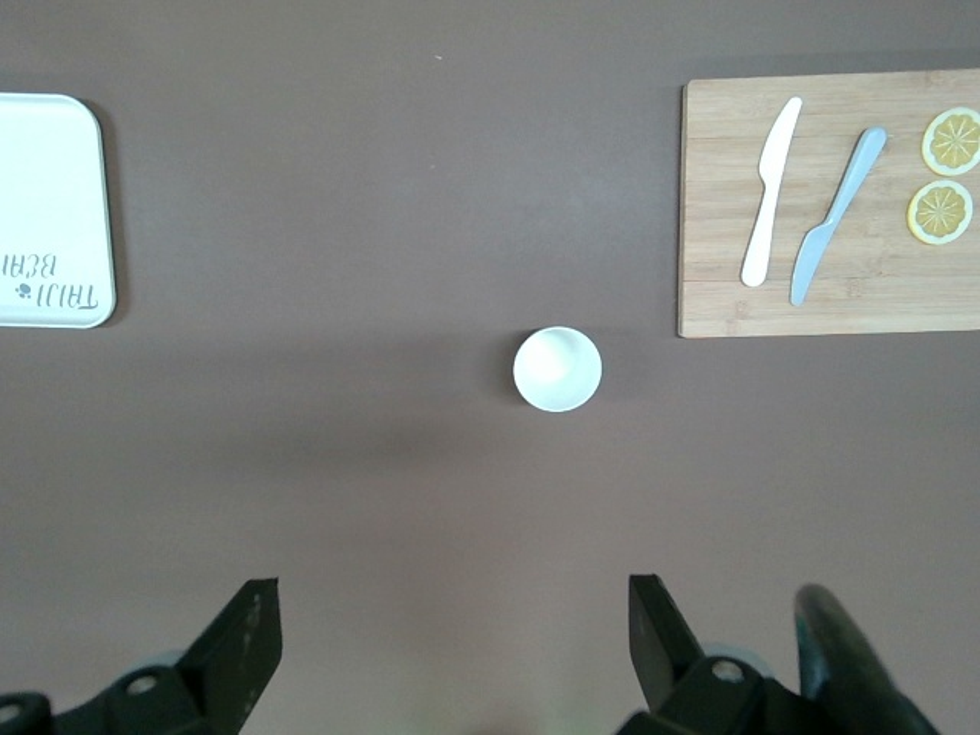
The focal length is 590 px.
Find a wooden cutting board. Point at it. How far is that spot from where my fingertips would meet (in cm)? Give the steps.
Where the fingertips would meet: pixel (454, 585), depth ≈ 16.4 cm
Wooden cutting board: pixel (873, 268), depth ≈ 56.7 cm
Ahead = object depth - fingertip depth = 56.7 - 16.4 = 40.3 cm
Right of the fingertips ≈ 37.8 cm
Down from the fingertips ≈ -15.7 cm
Straight-line distance = √(ahead² + right² + down²) = √(40.3² + 37.8² + (-15.7)²) = 57.4 cm
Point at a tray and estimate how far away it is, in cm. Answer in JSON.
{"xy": [55, 213], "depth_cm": 57.7}
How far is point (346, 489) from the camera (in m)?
0.626
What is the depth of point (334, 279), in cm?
59.0
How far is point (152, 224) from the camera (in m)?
0.583
